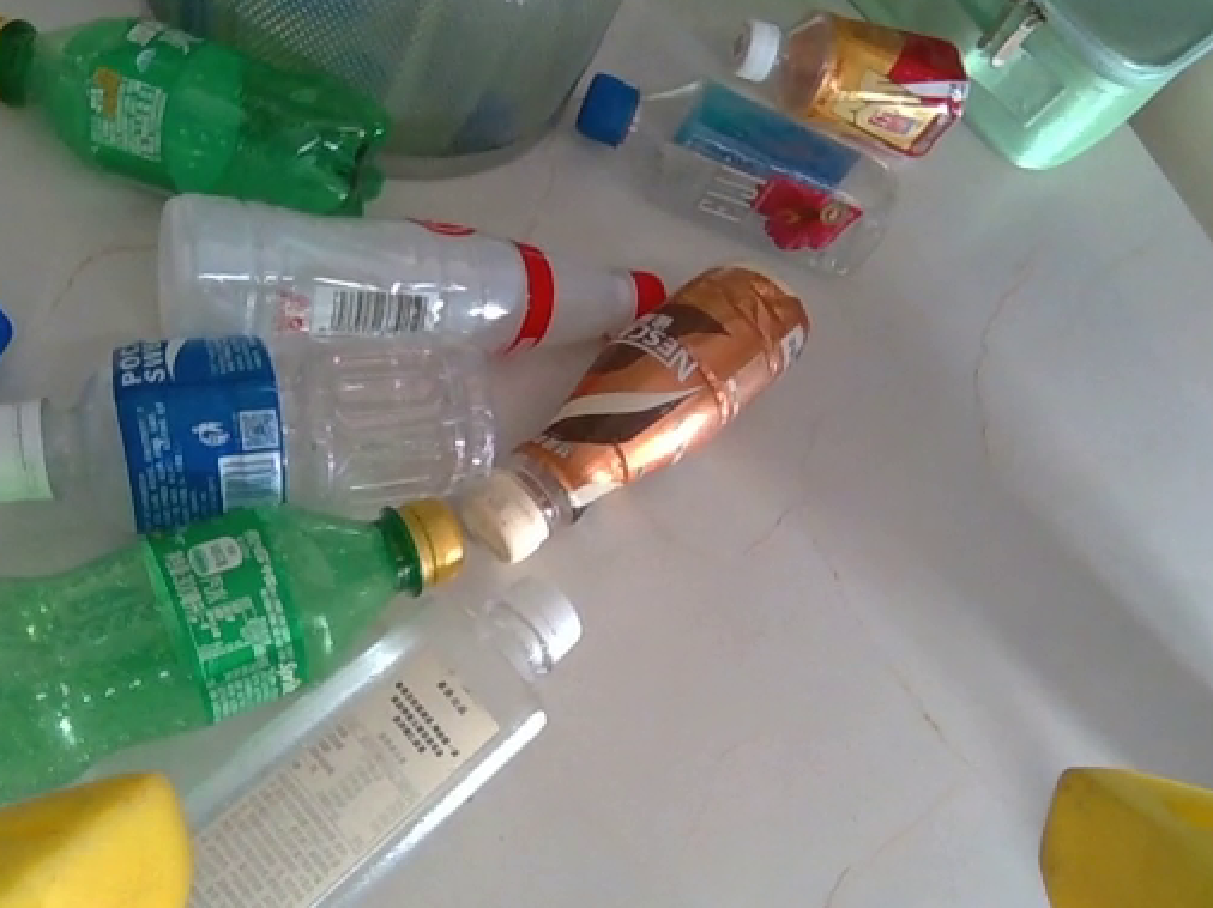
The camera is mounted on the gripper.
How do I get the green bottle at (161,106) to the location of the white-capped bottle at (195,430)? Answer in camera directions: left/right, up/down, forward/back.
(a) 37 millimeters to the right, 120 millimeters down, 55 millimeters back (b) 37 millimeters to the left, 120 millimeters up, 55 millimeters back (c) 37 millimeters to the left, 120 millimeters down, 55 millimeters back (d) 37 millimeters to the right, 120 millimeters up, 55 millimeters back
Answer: a
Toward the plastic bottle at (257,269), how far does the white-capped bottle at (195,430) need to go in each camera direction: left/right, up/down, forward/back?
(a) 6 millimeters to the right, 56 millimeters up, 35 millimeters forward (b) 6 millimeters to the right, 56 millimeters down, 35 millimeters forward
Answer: a
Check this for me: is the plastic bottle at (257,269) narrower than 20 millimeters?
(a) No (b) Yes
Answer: a
